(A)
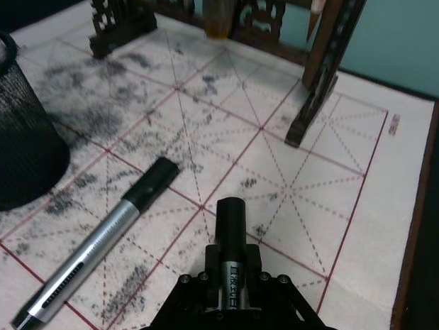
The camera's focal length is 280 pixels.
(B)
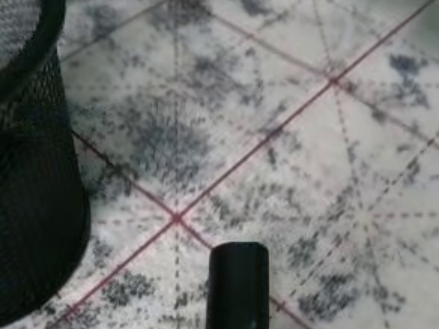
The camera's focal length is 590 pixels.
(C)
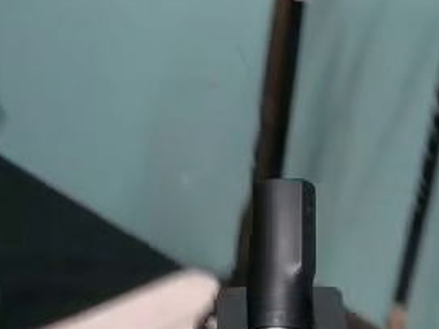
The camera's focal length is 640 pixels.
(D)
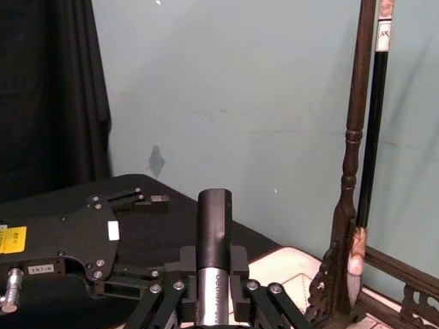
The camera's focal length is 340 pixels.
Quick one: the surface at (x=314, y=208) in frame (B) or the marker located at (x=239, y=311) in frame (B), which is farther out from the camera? The surface at (x=314, y=208) in frame (B)
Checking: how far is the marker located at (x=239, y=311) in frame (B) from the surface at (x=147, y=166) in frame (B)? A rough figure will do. 10 centimetres
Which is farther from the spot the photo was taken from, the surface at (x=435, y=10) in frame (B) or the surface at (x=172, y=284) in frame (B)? The surface at (x=435, y=10) in frame (B)
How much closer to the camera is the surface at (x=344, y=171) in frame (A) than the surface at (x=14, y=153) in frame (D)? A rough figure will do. 61 centimetres
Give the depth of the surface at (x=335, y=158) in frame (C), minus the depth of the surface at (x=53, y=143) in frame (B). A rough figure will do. 36 centimetres
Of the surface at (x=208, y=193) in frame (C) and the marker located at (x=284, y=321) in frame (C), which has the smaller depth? The marker located at (x=284, y=321) in frame (C)
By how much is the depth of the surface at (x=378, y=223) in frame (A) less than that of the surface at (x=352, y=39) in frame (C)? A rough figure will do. 28 centimetres
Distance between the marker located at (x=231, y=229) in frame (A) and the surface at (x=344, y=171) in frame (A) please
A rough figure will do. 13 centimetres
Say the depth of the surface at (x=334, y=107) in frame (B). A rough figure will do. 26 centimetres
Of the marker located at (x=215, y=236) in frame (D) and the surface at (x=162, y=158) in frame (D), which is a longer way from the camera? The surface at (x=162, y=158) in frame (D)
